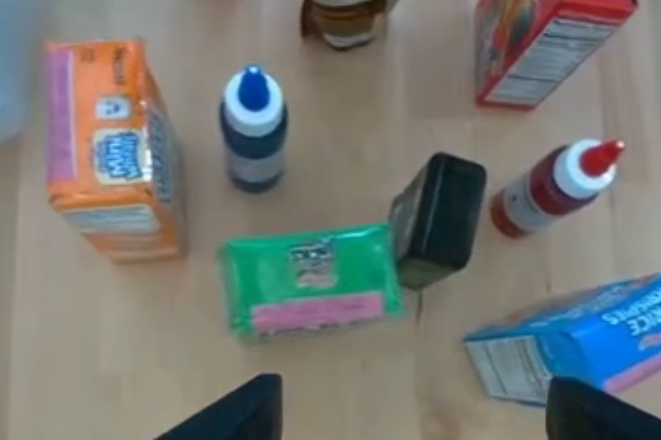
gripper axis vs the green packet: inside 19mm? True or false?
False
In the end effector's frame, what displacement reaches the red-capped bottle at (572, 176) in millimetres?
Right 98mm / up 9mm / forward 211mm
Approach-axis distance from fingertips to the green packet, please. Use millimetres.
About 135mm
